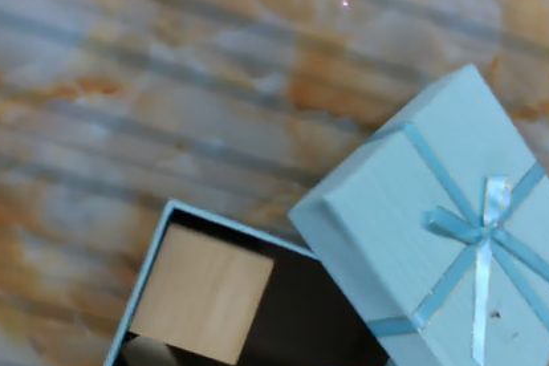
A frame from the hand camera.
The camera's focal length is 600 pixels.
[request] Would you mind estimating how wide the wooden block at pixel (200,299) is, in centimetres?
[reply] Approx. 5.8 centimetres.
